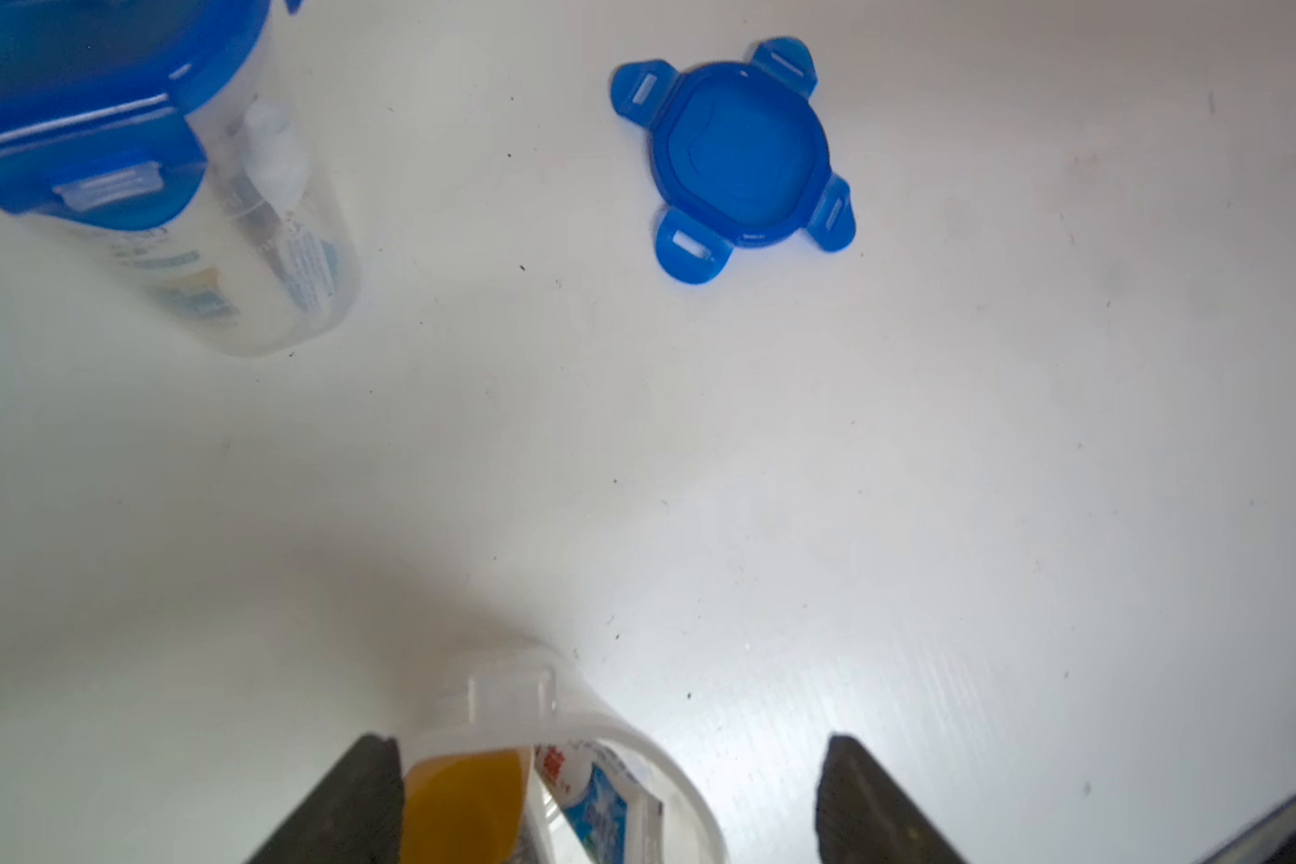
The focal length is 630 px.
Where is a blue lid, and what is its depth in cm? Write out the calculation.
Position in the image: (739, 148)
Opposite edges: (711, 63), (754, 247)
Size in pixels = √((754 - 711)² + (247 - 63)²) = 189 px
True size ≈ 8.6 cm
Depth = focal length × true size / size in pixels = 630 × 8.6 / 189 = 28.7 cm
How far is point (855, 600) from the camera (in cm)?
26.5
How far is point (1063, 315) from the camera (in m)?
0.312
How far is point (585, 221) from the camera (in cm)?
27.2
